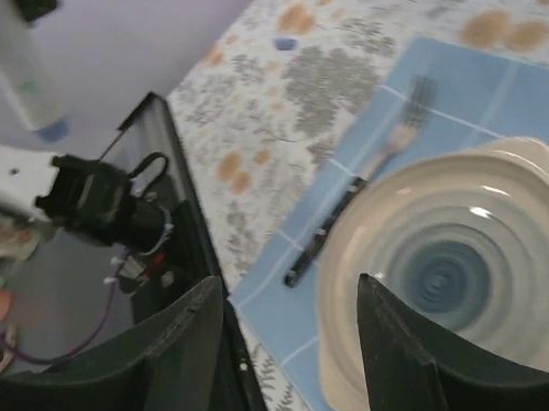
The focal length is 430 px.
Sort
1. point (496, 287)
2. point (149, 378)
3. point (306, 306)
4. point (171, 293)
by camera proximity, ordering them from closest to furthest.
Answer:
point (149, 378) < point (496, 287) < point (306, 306) < point (171, 293)

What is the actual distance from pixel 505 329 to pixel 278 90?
37.5cm

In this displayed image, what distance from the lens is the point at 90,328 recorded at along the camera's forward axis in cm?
58.9

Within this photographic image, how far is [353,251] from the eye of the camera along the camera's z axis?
343mm

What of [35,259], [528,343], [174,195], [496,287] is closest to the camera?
[528,343]

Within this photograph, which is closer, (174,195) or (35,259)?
(174,195)

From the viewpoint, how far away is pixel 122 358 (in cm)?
7.8

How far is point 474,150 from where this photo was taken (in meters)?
0.30

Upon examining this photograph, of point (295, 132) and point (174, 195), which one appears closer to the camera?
point (295, 132)

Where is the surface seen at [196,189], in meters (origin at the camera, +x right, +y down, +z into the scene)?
(-0.099, -0.020, 0.556)

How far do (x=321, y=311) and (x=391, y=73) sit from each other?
0.761 ft

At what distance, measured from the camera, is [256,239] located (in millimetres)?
445

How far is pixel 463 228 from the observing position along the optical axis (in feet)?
0.97

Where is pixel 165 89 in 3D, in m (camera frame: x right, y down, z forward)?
(-0.186, -0.198, 0.760)

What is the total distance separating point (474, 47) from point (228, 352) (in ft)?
1.16

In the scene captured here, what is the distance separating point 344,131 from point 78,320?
18.32 inches

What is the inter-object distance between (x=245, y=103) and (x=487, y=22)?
29.3 centimetres

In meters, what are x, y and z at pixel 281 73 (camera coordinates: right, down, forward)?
(0.009, -0.162, 0.540)

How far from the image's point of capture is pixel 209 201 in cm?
52.6

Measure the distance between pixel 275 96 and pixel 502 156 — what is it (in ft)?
1.00

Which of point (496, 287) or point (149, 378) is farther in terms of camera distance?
point (496, 287)

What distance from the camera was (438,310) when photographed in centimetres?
28.2

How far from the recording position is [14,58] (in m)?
0.13
